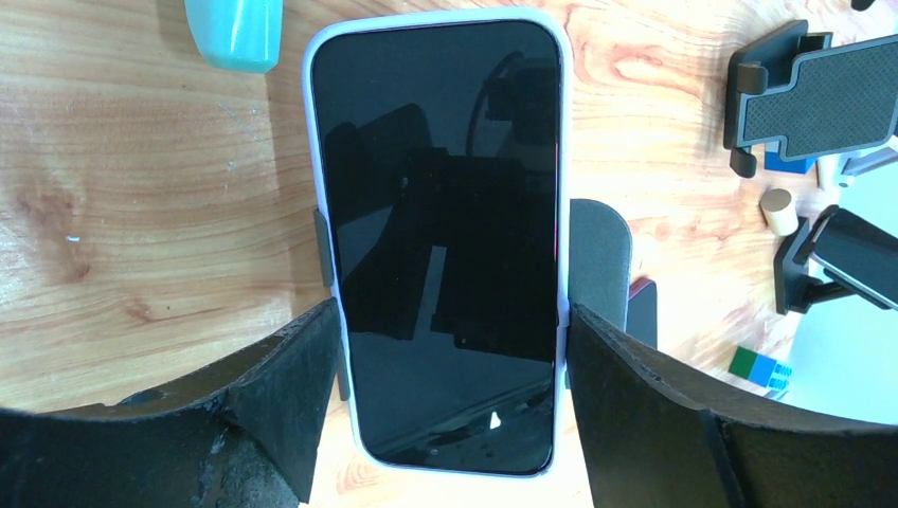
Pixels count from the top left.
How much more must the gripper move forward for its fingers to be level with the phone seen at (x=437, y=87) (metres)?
0.031 m
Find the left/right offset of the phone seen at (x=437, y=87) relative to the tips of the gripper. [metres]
Left 0.004 m
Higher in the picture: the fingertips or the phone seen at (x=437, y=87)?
The phone seen at (x=437, y=87)
